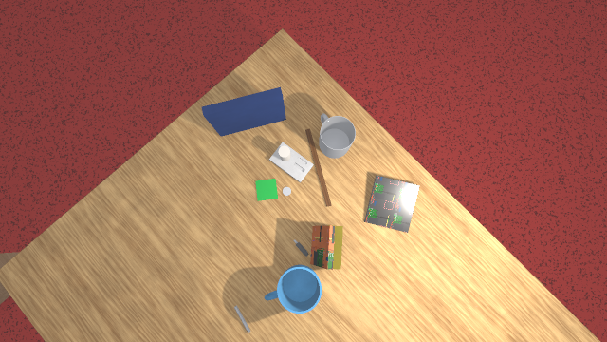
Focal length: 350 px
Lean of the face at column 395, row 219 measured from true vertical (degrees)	77
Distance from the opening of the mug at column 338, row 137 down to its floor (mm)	97
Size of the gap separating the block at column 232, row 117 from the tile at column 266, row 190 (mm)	143
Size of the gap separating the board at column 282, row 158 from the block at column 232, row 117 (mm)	61
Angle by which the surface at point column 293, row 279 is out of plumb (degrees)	90
